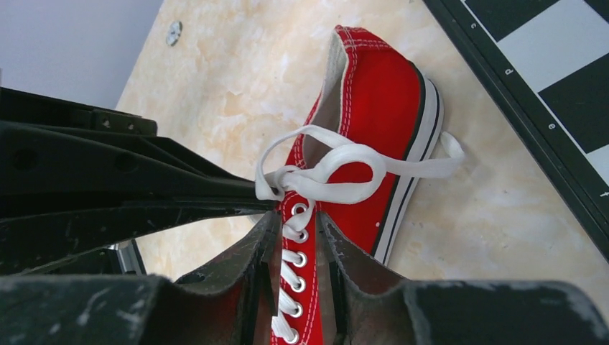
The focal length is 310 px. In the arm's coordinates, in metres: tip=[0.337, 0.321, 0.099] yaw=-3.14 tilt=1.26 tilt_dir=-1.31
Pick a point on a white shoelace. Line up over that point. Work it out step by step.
White shoelace: at (305, 181)
Going straight down, the gripper lands at: (373, 233)
Error right in the image ≈ 0.008 m (measured parallel to the ground, though from here the point appears left of the landing spot)
Error up in the image ≈ 0.016 m
Image right, in the arm's axes = (cos(yaw), sin(yaw)) = (cos(-3.14), sin(-3.14)) = (-1.000, -0.002)
Image up, in the arm's axes = (-sin(yaw), cos(yaw)) = (0.002, -1.000)
Move = error right * image right + error up * image up = 0.008 * (-1.000, -0.002) + 0.016 * (0.002, -1.000) = (-0.008, -0.016) m
Target = tip + move = (0.337, 0.321) + (-0.008, -0.016) = (0.329, 0.305) m
Length of the move = sqrt((-0.008)^2 + (-0.016)^2) = 0.018 m
Lined up already (within 0.02 m)? 0.018 < 0.02, so yes
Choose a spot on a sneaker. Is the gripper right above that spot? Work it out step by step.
Sneaker: at (366, 136)
Going straight down, the gripper lands at: (373, 233)
Error right in the image ≈ 0.026 m (measured parallel to the ground, though from here the point appears left of the landing spot)
Error up in the image ≈ 0.044 m
Image right, in the arm's axes = (cos(yaw), sin(yaw)) = (cos(-3.14), sin(-3.14)) = (-1.000, -0.002)
Image up, in the arm's axes = (-sin(yaw), cos(yaw)) = (0.002, -1.000)
Move = error right * image right + error up * image up = 0.026 * (-1.000, -0.002) + 0.044 * (0.002, -1.000) = (-0.026, -0.044) m
Target = tip + move = (0.337, 0.321) + (-0.026, -0.044) = (0.311, 0.277) m
Length of the move = sqrt((-0.026)^2 + (-0.044)^2) = 0.051 m
Lined up (within 0.02 m)? 0.051 >= 0.02, so no
